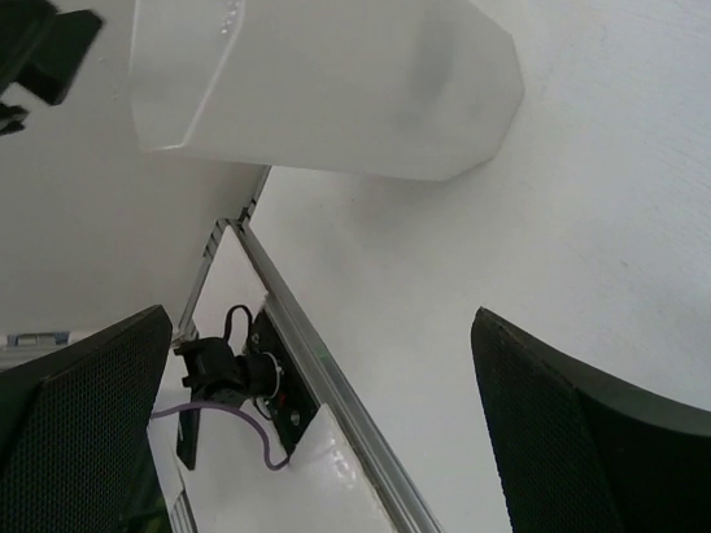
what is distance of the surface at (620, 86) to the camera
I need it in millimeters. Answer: 388 mm
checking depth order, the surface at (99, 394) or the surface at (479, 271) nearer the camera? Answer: The surface at (99, 394)
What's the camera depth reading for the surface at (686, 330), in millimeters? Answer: 348 mm
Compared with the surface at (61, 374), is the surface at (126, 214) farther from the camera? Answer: Yes
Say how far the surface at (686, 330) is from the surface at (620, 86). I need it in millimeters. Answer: 187 mm
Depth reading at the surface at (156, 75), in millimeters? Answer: 423 mm
